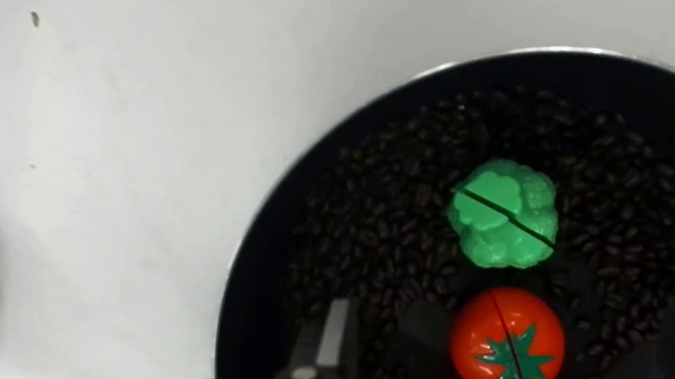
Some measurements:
width across the green toy broccoli @ (501,212): 5.2 centimetres
the green toy broccoli @ (501,212) depth value: 23.7 centimetres
